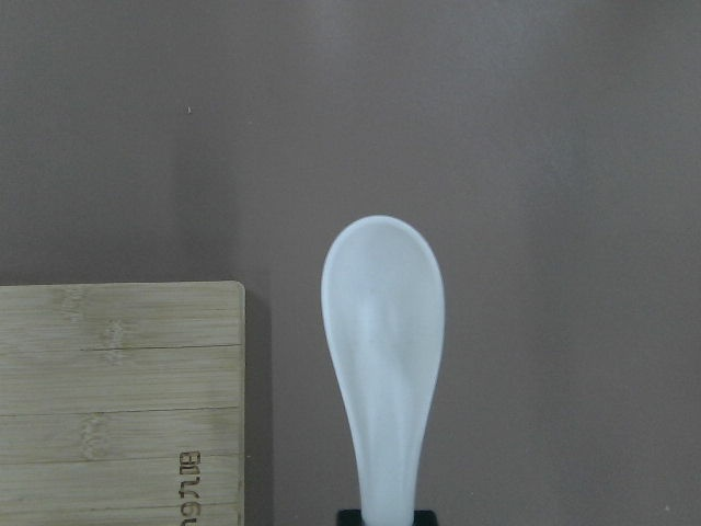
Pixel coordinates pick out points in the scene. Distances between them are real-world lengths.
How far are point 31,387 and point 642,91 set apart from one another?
0.390m

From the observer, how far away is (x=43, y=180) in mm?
285

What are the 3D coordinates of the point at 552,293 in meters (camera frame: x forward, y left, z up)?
(0.294, -0.116, -0.016)

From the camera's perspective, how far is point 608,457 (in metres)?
0.279

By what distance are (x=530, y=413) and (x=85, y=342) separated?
0.237 metres

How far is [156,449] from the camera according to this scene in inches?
9.74

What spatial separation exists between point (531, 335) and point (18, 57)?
13.35 inches

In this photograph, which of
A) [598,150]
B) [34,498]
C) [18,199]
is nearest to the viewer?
[34,498]

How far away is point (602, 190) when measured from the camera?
1.013ft

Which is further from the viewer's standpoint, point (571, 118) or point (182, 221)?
point (571, 118)

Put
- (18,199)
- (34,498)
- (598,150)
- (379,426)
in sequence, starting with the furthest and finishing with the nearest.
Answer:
(598,150), (18,199), (34,498), (379,426)

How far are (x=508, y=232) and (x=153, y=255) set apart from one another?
0.203 meters

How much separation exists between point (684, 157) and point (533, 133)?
0.318 feet

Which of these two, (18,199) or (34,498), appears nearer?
(34,498)

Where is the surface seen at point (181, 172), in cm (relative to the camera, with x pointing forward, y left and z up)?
(29.2, 9.7, 5.3)

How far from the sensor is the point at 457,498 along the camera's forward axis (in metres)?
0.269

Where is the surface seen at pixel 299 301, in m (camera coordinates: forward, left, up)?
(0.283, 0.029, -0.020)

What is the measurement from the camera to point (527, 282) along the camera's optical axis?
29.5 centimetres

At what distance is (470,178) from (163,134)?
0.181 m

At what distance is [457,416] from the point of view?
0.277 meters

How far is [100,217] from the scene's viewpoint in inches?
11.15

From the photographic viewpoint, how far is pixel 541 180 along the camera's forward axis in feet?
1.007
